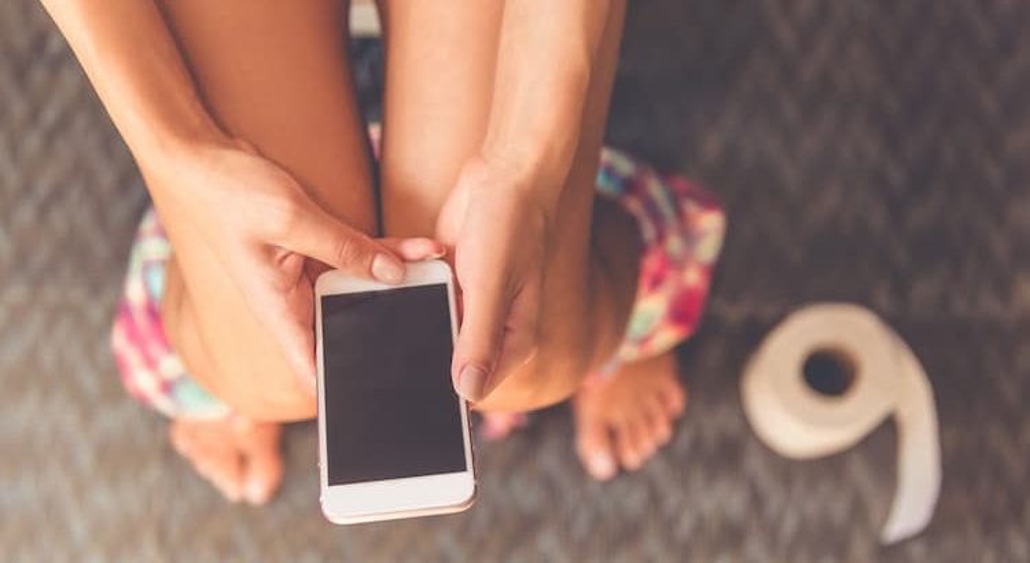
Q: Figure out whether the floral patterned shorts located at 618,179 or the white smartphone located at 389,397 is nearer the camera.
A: the white smartphone
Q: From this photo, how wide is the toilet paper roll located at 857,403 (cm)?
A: around 10.0 centimeters
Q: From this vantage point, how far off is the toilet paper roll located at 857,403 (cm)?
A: around 90.4 centimeters
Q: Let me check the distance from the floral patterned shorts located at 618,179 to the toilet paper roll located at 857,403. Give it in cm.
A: around 19.9 centimeters
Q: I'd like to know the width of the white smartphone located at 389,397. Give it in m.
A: around 0.065 meters
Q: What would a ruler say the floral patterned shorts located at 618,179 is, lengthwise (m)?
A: around 0.378 meters
